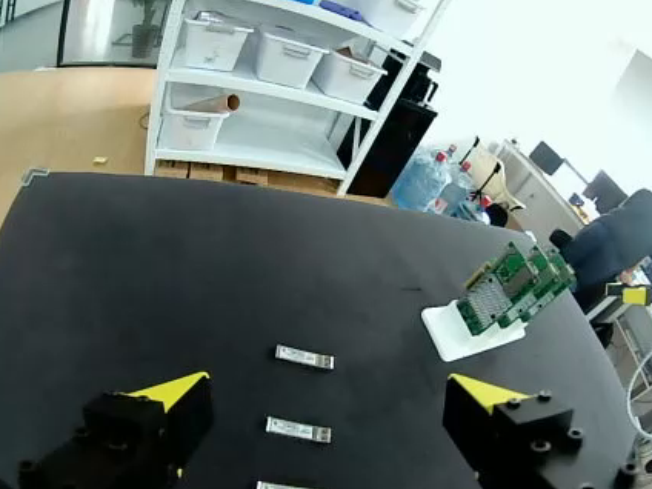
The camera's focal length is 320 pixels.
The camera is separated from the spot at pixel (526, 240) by 0.81 m.
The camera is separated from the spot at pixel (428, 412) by 0.31 m.
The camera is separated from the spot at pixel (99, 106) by 1.66 m.
